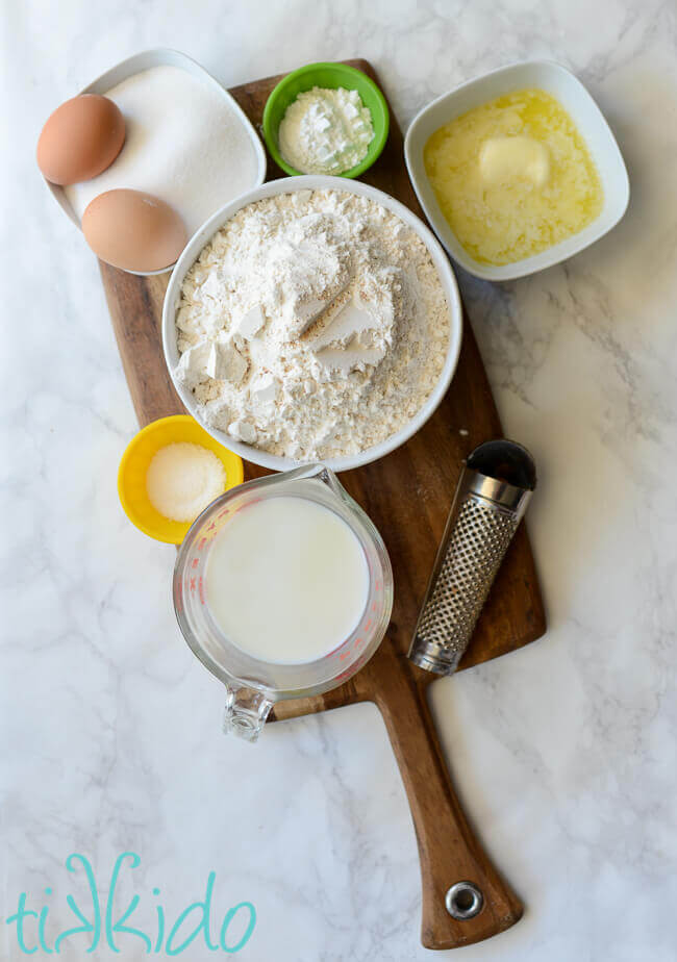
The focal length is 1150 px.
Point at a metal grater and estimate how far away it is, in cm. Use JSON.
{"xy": [472, 551], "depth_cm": 64.2}
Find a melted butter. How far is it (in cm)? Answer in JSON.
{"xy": [513, 177], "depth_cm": 65.8}
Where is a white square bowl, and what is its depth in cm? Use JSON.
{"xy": [585, 127], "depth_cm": 65.8}
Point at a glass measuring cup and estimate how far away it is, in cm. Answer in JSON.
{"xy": [233, 660], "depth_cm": 59.7}
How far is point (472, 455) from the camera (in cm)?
65.7
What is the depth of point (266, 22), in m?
0.698
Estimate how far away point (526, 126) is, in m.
0.663
